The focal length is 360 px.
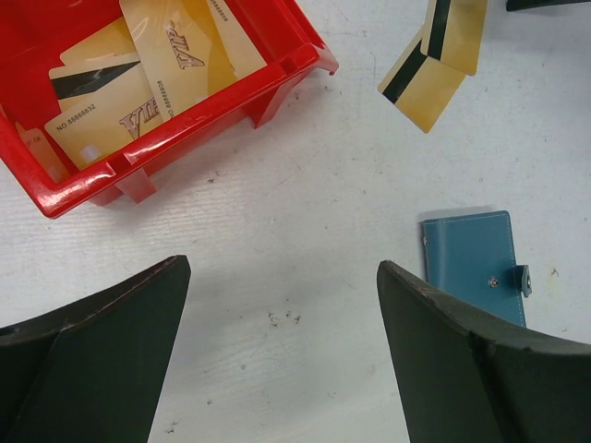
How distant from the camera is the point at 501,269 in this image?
271 millimetres

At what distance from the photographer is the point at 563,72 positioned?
32.6 cm

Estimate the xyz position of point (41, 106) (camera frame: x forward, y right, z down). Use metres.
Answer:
(0.208, -0.146, -0.069)

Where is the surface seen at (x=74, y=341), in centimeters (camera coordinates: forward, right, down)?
(7.4, -4.5, 2.4)

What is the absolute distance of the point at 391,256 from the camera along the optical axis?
26.7 cm

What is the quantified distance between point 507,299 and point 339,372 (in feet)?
0.455

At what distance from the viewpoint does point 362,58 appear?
272 mm

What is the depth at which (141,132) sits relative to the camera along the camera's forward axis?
21.8 centimetres

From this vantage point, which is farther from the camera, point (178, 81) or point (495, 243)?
point (495, 243)

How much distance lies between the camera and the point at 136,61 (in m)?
0.219

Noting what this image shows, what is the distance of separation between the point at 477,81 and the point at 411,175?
0.106m

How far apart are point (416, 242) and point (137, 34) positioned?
23.4 centimetres

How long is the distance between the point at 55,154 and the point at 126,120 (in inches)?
1.72

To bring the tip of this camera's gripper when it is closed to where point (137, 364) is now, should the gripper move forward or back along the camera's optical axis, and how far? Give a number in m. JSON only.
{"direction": "back", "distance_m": 0.045}

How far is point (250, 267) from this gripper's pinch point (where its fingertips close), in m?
0.093

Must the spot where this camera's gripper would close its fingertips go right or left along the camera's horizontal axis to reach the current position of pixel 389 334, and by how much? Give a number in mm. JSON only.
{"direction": "right", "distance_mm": 40}

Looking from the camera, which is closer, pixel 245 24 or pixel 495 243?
pixel 245 24

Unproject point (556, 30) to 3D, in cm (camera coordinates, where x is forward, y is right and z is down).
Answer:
(32.6, 23.9, -17.7)

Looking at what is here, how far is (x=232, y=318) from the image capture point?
0.233 metres

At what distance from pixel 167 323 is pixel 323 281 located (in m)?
0.140

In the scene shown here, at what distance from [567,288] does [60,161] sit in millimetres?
390

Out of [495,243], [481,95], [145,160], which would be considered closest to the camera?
[145,160]

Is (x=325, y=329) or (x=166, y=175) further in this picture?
(x=325, y=329)

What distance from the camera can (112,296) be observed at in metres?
0.099

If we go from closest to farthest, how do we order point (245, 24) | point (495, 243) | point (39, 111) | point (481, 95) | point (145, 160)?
point (145, 160) < point (39, 111) < point (245, 24) < point (495, 243) < point (481, 95)

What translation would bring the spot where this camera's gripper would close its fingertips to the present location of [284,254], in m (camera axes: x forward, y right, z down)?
(0.096, -0.001, 0.002)

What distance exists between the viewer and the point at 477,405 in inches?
2.67
